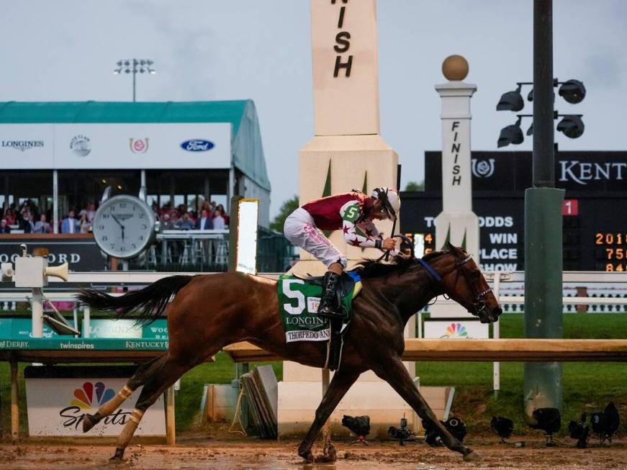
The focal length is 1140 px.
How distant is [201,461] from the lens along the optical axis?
830 cm

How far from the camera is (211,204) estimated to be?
81.0 ft

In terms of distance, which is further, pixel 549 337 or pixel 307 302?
pixel 549 337

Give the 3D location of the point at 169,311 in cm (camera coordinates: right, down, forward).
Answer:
(-104, 55, 825)

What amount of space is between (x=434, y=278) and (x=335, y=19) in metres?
3.17

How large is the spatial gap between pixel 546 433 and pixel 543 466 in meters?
1.63

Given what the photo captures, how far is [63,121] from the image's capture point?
82.5ft

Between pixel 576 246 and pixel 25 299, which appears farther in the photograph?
pixel 576 246

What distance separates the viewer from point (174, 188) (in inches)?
1054

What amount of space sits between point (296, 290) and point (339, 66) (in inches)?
119

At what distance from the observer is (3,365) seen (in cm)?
1292

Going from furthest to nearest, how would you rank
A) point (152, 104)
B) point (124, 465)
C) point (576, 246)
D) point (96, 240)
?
point (152, 104)
point (576, 246)
point (96, 240)
point (124, 465)

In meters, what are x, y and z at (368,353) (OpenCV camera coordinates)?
(0.40, 0.86, 8.28)

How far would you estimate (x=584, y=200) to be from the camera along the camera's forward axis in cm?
1889

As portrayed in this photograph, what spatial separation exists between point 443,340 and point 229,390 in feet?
8.25

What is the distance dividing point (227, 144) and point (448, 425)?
633 inches

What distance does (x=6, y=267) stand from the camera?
33.0 feet

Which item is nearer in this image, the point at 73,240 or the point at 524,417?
the point at 524,417

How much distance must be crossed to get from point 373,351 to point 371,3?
3.77 meters

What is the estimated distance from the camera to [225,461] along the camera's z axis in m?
8.34

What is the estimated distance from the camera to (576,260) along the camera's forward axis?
736 inches

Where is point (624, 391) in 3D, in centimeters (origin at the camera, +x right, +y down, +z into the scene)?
(298, 150, 1092)

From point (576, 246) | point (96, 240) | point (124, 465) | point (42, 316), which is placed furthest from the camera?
point (576, 246)
